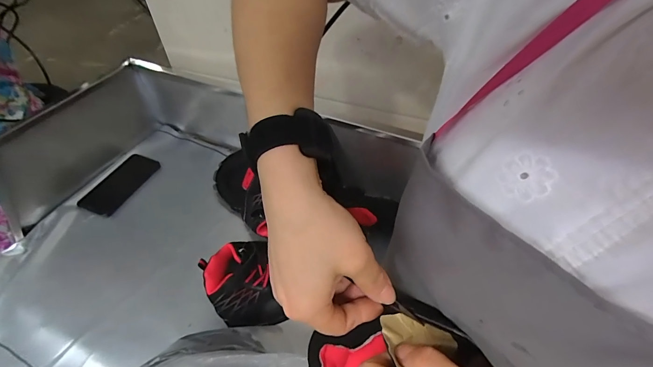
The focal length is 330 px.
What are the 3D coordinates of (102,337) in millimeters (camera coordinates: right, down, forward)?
(-357, 246, 523)

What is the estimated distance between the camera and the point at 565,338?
0.461 feet

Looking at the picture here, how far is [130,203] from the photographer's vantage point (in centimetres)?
69.5

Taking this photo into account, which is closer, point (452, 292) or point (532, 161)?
point (532, 161)

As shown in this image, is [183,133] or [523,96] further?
[183,133]

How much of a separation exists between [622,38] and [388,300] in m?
0.185

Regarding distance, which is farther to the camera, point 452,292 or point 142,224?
point 142,224

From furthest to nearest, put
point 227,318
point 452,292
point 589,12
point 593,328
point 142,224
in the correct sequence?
1. point 142,224
2. point 227,318
3. point 452,292
4. point 589,12
5. point 593,328

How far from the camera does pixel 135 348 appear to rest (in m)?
0.508

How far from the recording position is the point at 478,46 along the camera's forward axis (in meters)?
0.202

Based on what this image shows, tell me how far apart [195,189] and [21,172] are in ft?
1.040

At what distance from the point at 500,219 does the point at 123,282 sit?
623 millimetres

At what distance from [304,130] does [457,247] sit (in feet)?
0.379

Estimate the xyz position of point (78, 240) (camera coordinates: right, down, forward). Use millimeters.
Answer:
(-474, 109, 626)

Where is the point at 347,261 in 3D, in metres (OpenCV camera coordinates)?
(0.012, 0.046, 0.191)

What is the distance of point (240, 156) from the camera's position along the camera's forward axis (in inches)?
28.39

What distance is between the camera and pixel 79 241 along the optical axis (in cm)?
62.7

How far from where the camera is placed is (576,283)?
13.8 cm

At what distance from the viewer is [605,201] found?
150 millimetres

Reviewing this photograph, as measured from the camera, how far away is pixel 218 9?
590 millimetres

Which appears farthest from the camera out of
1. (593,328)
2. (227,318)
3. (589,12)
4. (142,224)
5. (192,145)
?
(192,145)

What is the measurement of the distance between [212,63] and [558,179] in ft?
2.213

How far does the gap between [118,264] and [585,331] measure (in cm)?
67.8
